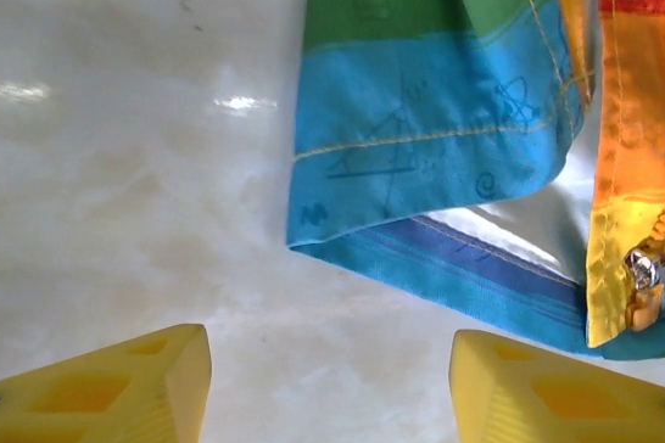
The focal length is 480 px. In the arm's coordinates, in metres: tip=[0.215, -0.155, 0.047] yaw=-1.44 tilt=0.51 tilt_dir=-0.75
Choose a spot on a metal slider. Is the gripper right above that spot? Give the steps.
Metal slider: pixel (643, 274)
Spot straight below the gripper: (277, 289)
Error right in the picture ≈ 0.127 m
Error up in the picture ≈ -0.009 m, ignoring height (the point only appears above the landing spot because of the viewpoint)
Picture right, in the arm's axes = (cos(yaw), sin(yaw)) = (cos(-1.44), sin(-1.44)) = (0.130, -0.991)
Picture up, in the arm's axes = (-sin(yaw), cos(yaw)) = (0.991, 0.130)
Move = error right · picture right + error up · picture up = 0.127 · (0.130, -0.991) + (-0.009) · (0.991, 0.130) = (0.008, -0.127) m
Target = tip + move = (0.215, -0.155) + (0.008, -0.127) = (0.223, -0.282) m
Length of the move = √(0.008² + (-0.127)²) = 0.127 m
Lined up (within 0.02 m)? 0.127 ≥ 0.02, so no
